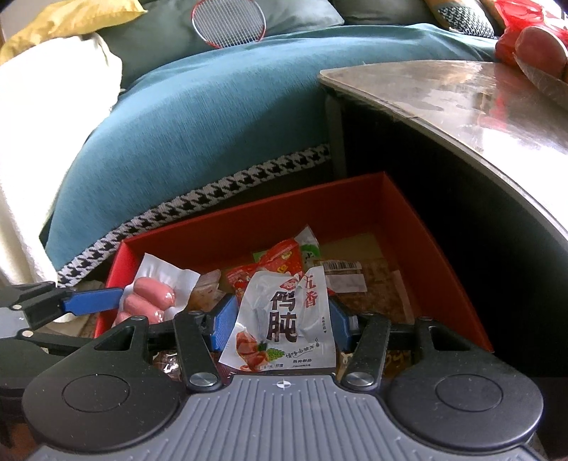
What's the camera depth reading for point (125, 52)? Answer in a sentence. I'd estimate 0.492 m.
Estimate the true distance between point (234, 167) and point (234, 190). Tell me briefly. Straight line: 0.026 m.
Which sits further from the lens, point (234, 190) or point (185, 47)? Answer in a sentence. It would be point (185, 47).
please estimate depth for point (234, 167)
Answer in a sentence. I'd estimate 0.264 m.
